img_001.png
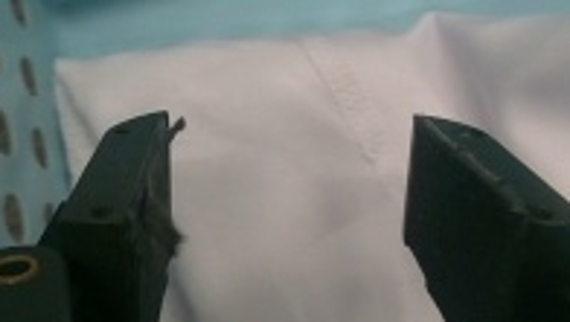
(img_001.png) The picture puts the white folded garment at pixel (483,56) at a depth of 14.1 cm.
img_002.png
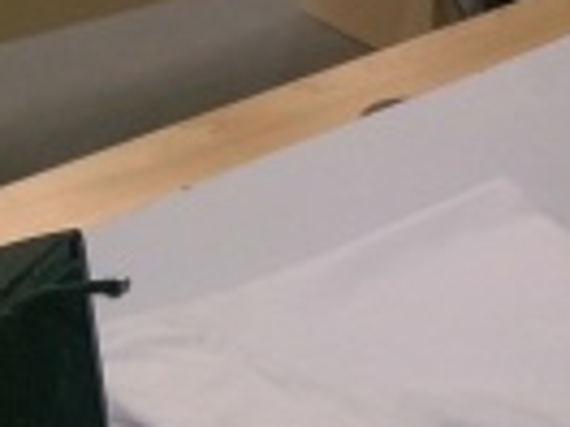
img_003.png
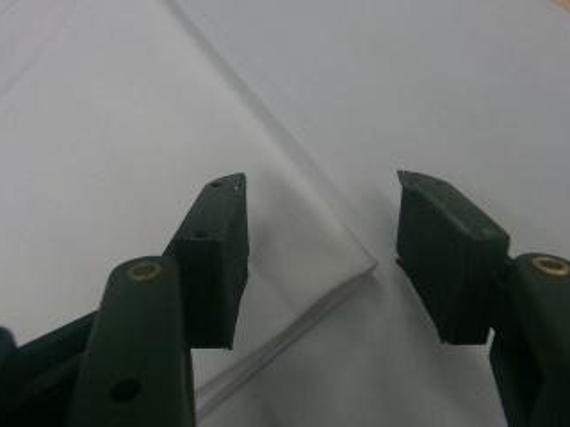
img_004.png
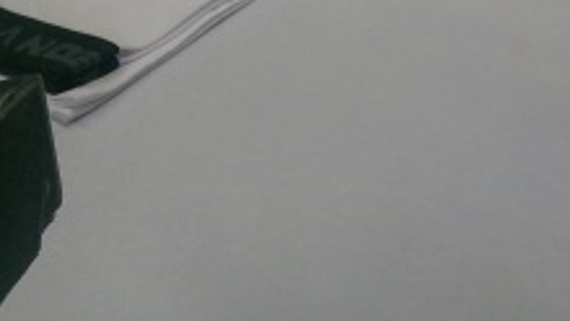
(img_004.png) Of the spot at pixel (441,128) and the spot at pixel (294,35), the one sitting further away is the spot at pixel (294,35).
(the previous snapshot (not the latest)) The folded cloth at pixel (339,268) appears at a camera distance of 10.9 cm.
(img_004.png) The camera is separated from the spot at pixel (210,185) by 22.4 cm.
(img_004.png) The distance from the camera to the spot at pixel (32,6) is 30.8 cm.
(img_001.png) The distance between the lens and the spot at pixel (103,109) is 13.4 cm.
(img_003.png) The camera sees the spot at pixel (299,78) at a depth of 13.5 cm.
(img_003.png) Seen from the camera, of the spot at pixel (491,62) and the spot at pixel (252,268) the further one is the spot at pixel (491,62).
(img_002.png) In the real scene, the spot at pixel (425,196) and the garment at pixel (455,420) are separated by 16.0 cm, point to point.
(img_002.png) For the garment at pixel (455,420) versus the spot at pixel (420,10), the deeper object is the spot at pixel (420,10).
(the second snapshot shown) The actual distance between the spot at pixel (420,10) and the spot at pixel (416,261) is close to 179.7 cm.
